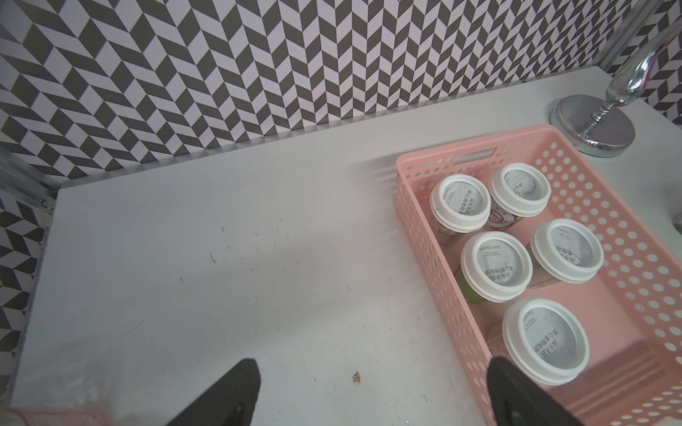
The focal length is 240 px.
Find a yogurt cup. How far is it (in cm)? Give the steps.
Pixel: (493, 272)
Opposite edges: (492, 231), (494, 301)
Apparent size = √((494 - 492)² + (301 - 231)²) = 70 px
Real size ≈ 7.2 cm
Distance = focal length × real size / apparent size = 240 × 7.2 / 70 = 24.7 cm
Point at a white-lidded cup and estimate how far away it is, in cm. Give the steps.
Pixel: (460, 196)
Opposite edges: (442, 180), (472, 232)
Apparent size = √((472 - 442)² + (232 - 180)²) = 60 px
Real size ≈ 6.8 cm
Distance = focal length × real size / apparent size = 240 × 6.8 / 60 = 27.2 cm
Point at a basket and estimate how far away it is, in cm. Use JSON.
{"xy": [626, 305], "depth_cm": 30.7}
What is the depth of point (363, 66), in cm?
41.3
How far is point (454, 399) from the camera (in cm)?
25.9
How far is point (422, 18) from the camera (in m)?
0.388
